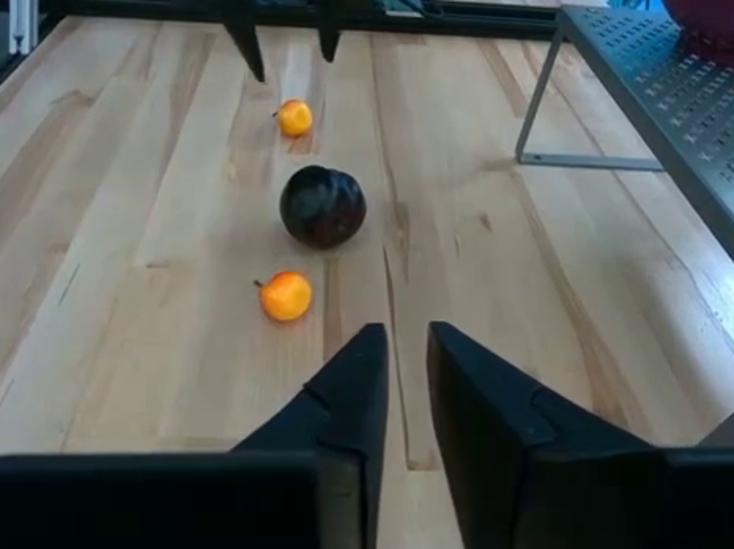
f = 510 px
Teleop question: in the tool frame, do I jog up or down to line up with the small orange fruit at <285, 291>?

down

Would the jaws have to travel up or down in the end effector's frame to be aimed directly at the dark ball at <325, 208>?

down

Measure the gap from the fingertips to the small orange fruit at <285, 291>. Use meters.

0.215 m

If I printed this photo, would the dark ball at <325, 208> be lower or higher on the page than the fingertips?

higher

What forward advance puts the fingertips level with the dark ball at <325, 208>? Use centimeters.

23.8 cm

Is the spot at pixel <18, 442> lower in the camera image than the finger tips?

yes

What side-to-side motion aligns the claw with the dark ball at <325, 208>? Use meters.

0.039 m to the left

